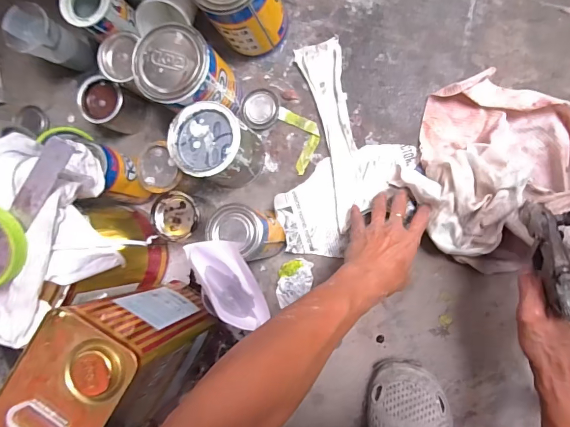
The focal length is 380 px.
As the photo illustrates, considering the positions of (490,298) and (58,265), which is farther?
(490,298)

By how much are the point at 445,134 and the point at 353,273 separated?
275 millimetres

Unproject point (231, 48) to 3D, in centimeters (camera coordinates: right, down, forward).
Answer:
(-8.2, -26.1, 61.6)

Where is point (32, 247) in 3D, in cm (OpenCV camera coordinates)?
(-26.4, 3.6, 42.9)

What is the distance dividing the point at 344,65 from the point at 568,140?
335 millimetres

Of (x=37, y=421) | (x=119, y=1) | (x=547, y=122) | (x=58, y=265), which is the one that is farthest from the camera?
(x=119, y=1)

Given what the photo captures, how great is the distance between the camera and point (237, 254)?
0.459m

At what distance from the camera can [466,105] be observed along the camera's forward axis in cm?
53.6

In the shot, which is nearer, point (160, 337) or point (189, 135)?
point (160, 337)

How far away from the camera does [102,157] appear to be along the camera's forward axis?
21.37 inches

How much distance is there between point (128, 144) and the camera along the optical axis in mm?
692

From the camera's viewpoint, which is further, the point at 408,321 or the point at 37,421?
the point at 408,321

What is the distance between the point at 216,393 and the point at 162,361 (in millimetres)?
198

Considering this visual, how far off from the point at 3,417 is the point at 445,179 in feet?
1.797

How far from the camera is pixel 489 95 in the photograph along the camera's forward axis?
0.522 metres

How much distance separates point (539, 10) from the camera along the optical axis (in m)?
0.531

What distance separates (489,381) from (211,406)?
432 millimetres

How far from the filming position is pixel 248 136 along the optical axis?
551 millimetres

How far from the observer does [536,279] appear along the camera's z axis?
0.383m

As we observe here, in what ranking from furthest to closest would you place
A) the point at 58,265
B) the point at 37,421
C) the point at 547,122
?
the point at 547,122 > the point at 58,265 > the point at 37,421

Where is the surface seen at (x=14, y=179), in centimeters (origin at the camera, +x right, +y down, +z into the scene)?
(-28.4, -3.6, 43.4)

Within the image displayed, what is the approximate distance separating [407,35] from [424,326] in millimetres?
437

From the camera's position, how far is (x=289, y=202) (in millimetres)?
588
